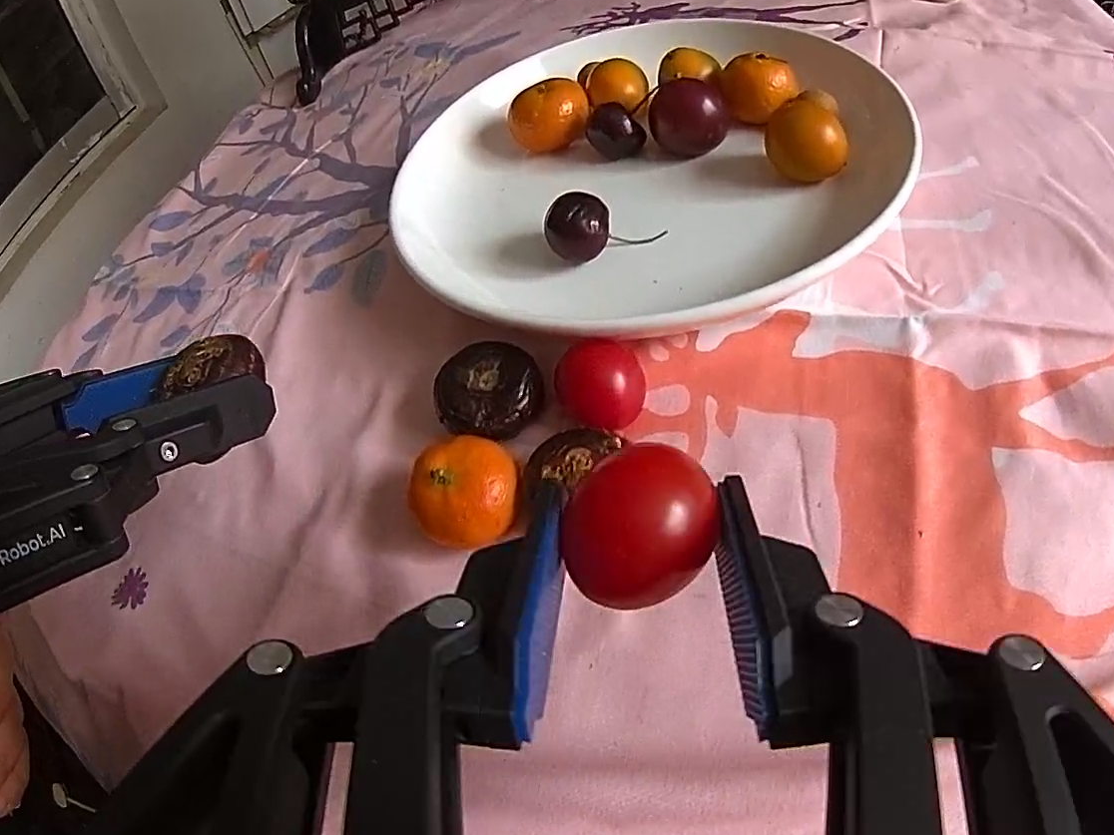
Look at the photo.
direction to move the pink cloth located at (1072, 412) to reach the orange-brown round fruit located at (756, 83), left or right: left
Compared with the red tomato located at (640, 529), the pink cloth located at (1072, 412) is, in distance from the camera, farther.
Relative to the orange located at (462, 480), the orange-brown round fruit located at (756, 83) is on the right in the image.
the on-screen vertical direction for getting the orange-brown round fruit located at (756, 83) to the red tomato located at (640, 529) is down
